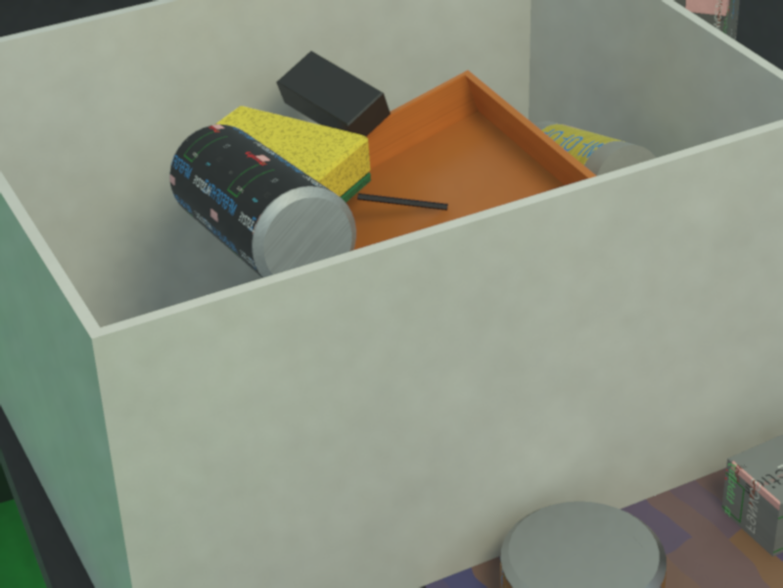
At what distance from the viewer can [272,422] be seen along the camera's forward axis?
2.585 feet

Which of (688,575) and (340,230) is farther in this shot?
(688,575)

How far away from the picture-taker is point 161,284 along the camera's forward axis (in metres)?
1.085

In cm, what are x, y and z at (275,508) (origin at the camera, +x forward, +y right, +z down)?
(81.7, -5.6, 10.4)

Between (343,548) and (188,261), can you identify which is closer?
(343,548)

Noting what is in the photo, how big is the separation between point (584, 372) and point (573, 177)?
4.13 inches

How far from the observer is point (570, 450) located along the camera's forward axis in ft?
2.942

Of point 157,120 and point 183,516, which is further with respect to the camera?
point 157,120

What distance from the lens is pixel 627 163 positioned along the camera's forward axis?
3.069ft

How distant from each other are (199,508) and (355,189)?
9.02 inches

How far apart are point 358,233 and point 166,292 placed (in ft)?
0.630

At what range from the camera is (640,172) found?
0.816 meters

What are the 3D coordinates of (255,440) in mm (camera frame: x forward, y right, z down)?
(789, -63, 68)

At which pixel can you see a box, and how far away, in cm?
[333, 96], 98.1 cm

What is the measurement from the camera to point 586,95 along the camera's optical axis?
1.076m

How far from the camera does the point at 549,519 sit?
0.885 meters

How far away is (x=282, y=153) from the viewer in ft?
3.052

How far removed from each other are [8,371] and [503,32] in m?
0.392
